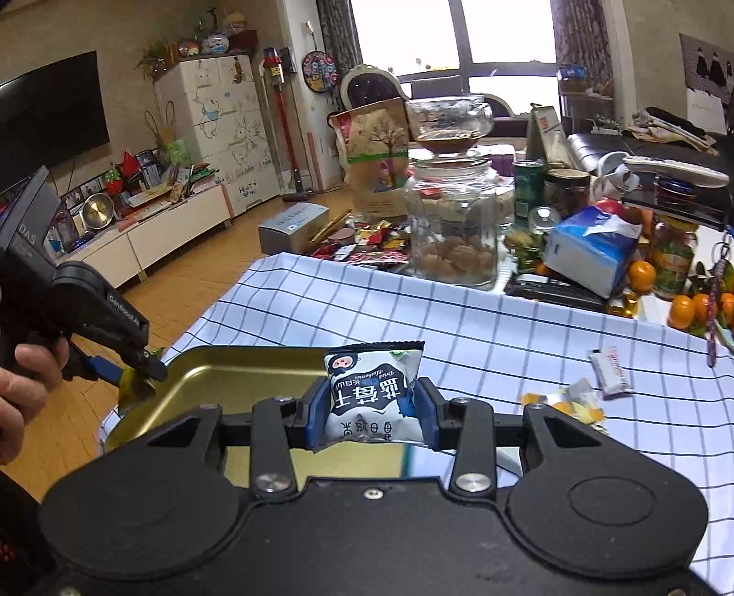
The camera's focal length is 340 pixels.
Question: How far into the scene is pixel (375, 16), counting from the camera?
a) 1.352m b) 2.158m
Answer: b)

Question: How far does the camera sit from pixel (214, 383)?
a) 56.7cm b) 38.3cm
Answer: b)

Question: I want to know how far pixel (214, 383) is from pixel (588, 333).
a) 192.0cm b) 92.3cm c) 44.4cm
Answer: c)

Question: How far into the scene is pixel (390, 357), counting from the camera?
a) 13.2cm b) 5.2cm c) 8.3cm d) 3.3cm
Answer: a)

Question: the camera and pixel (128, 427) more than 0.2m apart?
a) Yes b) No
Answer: a)

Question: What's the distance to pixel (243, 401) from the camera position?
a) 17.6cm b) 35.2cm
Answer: b)

